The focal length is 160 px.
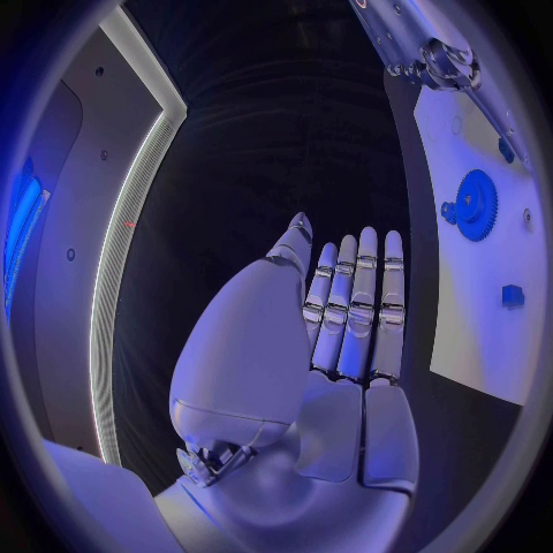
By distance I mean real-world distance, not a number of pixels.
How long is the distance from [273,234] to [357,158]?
439mm

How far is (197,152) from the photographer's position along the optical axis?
800 millimetres

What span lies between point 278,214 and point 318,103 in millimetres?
591

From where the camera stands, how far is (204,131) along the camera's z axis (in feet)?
2.692

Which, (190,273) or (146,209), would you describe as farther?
(146,209)

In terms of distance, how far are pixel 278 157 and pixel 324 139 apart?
220 mm

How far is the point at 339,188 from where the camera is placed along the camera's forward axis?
21.49 inches

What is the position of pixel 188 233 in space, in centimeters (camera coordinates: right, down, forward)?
(-46.5, -18.0, 71.6)

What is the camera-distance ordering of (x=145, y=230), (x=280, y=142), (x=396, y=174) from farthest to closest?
(x=145, y=230)
(x=280, y=142)
(x=396, y=174)

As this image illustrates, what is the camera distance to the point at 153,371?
0.693 meters

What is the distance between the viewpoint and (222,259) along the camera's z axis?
2.114 ft

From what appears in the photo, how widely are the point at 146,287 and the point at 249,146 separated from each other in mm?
886

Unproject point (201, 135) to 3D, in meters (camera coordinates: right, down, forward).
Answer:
(-0.531, -0.770, 0.825)

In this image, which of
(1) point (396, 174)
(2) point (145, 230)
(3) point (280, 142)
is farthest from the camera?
(2) point (145, 230)

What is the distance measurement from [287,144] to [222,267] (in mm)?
540

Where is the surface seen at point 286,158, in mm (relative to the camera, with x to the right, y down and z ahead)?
(30, -425, 629)

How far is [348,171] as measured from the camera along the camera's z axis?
542 mm

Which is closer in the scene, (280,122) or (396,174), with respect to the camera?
(396,174)

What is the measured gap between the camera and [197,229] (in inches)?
27.62

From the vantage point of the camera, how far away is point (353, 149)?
1.793 feet

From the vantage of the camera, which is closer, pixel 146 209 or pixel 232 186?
pixel 232 186

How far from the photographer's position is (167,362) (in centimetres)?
67.5

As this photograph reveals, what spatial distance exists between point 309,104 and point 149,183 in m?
1.216
